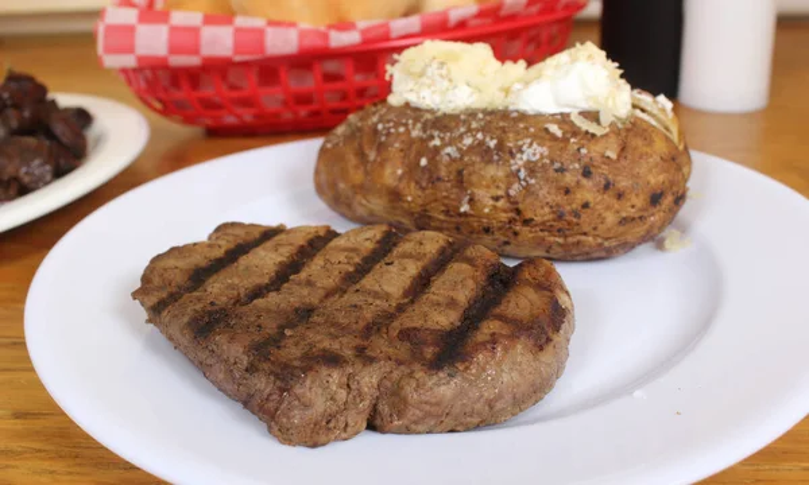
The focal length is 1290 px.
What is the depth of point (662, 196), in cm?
46.7
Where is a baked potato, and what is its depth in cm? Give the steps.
Location: (511, 175)
Endpoints: (317, 167), (684, 183)
Size in pixels = sqrt((684 - 317)**2 + (183 - 167)**2) = 367 px
Physical size ~ 13.4 cm
Distance from the camera = focal length * physical size / size in pixels = 1290 * 13.4 / 367 = 47.1 cm
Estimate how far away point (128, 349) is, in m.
0.409
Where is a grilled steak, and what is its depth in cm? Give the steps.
Location: (360, 329)
Endpoints: (134, 297), (566, 349)
Size in pixels = sqrt((566 - 134)**2 + (349 - 297)**2) = 435 px
Physical size ~ 13.1 cm
Distance from the camera = focal length * physical size / size in pixels = 1290 * 13.1 / 435 = 38.8 cm
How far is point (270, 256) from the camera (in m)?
0.428
